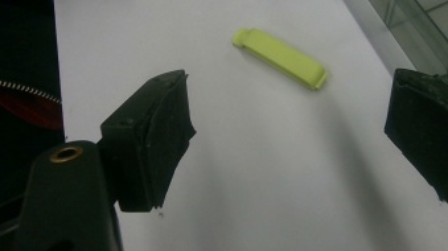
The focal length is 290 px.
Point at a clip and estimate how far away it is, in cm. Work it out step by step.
Location: (280, 58)
Endpoints: (275, 65), (287, 43)
Size in the image = √((287 − 275)² + (65 − 43)²) = 25 px
Physical size ≈ 1.5 cm
Depth = focal length × physical size ÷ size in the image = 290 × 1.5 ÷ 25 = 17.4 cm
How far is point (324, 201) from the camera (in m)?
0.14
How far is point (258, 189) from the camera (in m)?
0.15
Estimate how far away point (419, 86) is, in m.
0.08
